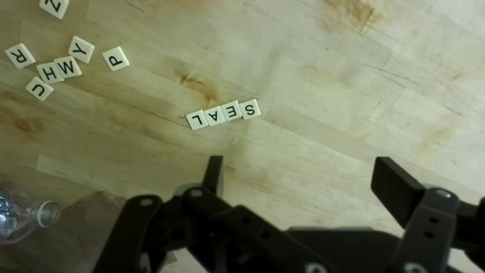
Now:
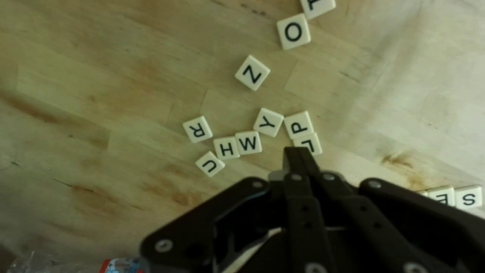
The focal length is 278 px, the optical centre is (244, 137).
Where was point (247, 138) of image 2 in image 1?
[64, 63]
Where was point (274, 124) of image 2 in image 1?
[86, 51]
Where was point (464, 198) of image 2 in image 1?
[246, 108]
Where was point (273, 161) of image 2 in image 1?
[95, 85]
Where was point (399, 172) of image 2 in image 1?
[196, 90]
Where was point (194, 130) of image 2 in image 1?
[17, 56]
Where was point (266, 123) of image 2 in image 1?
[78, 49]
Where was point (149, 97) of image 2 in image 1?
out of view
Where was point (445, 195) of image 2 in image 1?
[232, 107]
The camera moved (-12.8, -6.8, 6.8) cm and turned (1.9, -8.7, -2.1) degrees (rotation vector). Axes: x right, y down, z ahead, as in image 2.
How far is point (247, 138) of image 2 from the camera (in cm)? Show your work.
Match in image 1: (64, 63)
Lens distortion: small
With the camera's turn undone = (64, 63) rotated by (-1.9, 8.7, 2.1) degrees = (122, 73)
Parallax in x = 122 − 247 = -125 px
Pixels from centre = 122 − 244 = -122 px
Depth = (focal length × move right − pixels from centre × move ahead) ÷ parallax = (278 × (-12.8) − (-122) × 6.8) ÷ (-125) = (-3558.4 − (-829.6)) ÷ (-125) = -2728.8 ÷ (-125) = 21.8 cm
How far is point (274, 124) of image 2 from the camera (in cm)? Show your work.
Match in image 1: (86, 51)
Lens distortion: small
With the camera's turn undone = (86, 51) rotated by (-1.9, 8.7, 2.1) degrees = (142, 62)
Parallax in x = 142 − 274 = -132 px
Pixels from centre = 142 − 244 = -102 px
Depth = (focal length × move right − pixels from centre × move ahead) ÷ parallax = (278 × (-12.8) − (-102) × 6.8) ÷ (-132) = (-3558.4 − (-693.6)) ÷ (-132) = -2864.8 ÷ (-132) = 21.7 cm
